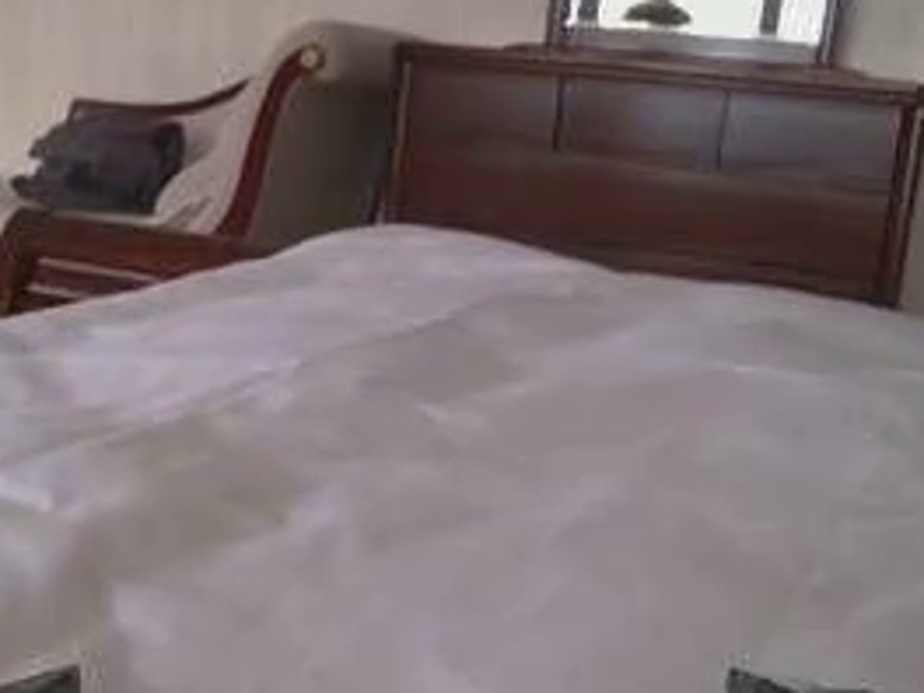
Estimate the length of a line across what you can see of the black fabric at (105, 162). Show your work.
Real span ≈ 36.0 cm
Opposite edges: (40, 162), (180, 162)
Apparent span = 180 - 40 = 140 px
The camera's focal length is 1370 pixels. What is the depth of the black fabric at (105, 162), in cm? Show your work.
Depth = focal length * real span / apparent span = 1370 * 36.0 / 140 = 352.3 cm
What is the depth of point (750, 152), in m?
2.82
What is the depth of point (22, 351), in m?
0.89
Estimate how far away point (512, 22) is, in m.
3.45
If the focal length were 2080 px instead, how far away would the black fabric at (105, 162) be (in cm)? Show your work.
Depth = focal length * real span / apparent span = 2080 * 36.0 / 140 = 534.9 cm
